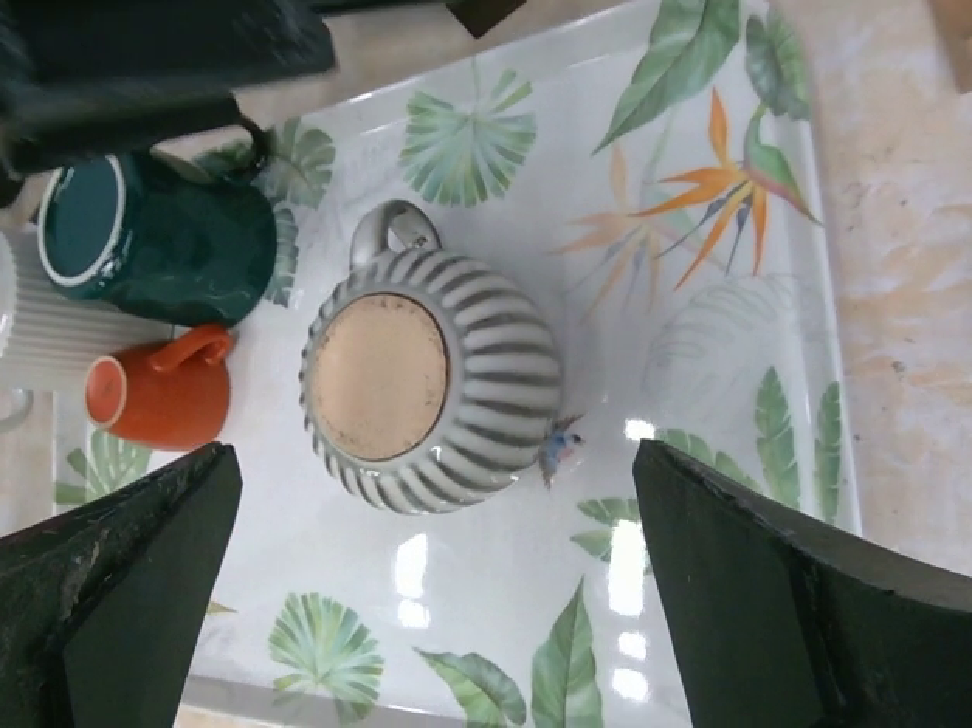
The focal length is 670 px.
[request] If the striped mug at (431, 380) is nudged a bit to the right in the camera view, does the horizontal gap between it and the orange cup shrink?
[reply] no
[request] If you slide a sheet of paper up over the printed photo from its bottom edge, which of the orange cup or the dark green mug at (160, 240) gets hidden first?
[reply] the orange cup
[request] Would pushing the dark green mug at (160, 240) away from the striped mug at (431, 380) send it rightward in this image?
[reply] no
[request] To keep the orange cup in the shot while discarding one half, right or left, which half goes?
[reply] right
[request] If a robot cleared objects in order of distance from the camera, farthest first, would the orange cup be cleared before the striped mug at (431, 380)?
[reply] yes
